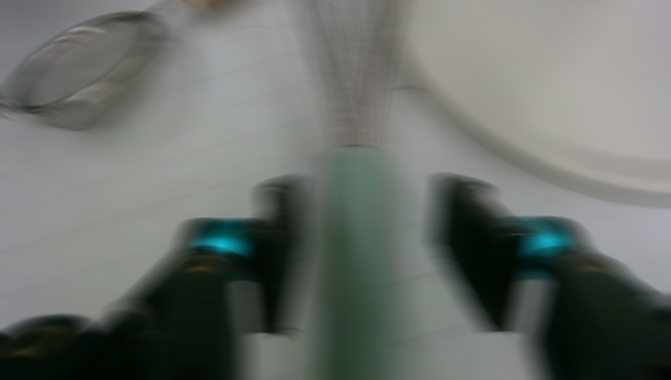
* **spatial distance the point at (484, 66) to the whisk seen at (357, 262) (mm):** 105
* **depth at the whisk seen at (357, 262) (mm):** 84
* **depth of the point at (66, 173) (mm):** 163
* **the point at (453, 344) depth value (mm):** 117
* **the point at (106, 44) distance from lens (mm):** 189
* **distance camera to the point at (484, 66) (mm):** 141
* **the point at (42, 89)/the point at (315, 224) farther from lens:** point at (42, 89)
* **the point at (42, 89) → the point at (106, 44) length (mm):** 40
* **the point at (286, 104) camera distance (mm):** 160
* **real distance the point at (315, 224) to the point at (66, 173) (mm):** 126
